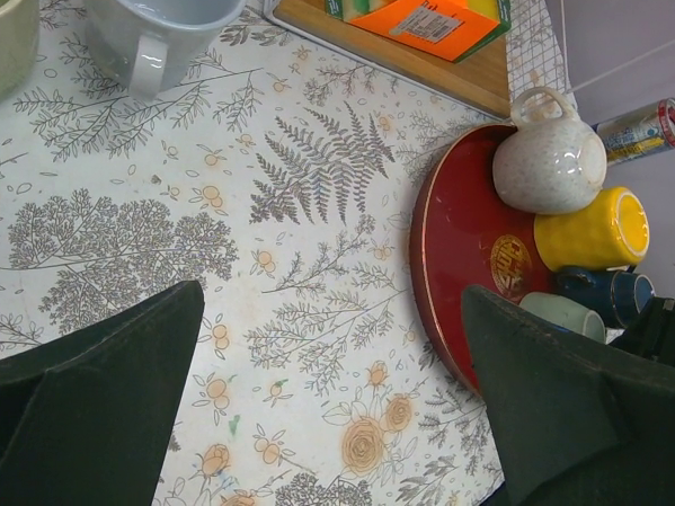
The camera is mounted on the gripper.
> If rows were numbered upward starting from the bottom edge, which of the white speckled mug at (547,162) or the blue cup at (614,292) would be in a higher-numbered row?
the white speckled mug
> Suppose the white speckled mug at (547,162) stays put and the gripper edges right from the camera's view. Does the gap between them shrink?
yes
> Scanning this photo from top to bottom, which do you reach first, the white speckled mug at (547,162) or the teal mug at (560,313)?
the white speckled mug
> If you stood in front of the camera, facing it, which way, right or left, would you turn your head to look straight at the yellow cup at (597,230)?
left
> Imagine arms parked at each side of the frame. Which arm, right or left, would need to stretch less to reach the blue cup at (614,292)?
right
